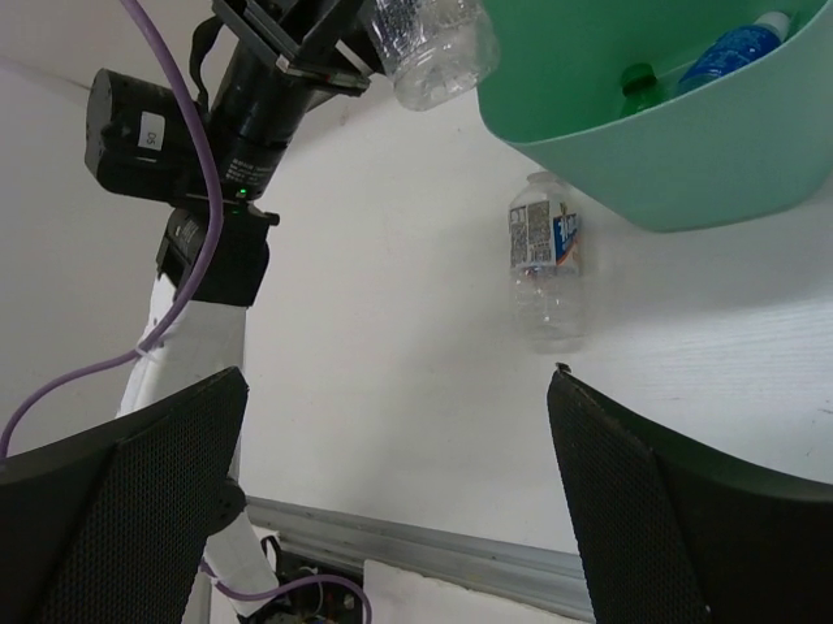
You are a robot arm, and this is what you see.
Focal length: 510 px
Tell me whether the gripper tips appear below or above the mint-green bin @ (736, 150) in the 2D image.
below
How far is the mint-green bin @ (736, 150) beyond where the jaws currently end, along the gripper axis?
roughly 21.0 centimetres
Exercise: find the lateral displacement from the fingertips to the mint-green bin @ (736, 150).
right by 21.0 centimetres
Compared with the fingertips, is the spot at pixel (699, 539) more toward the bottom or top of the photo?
bottom
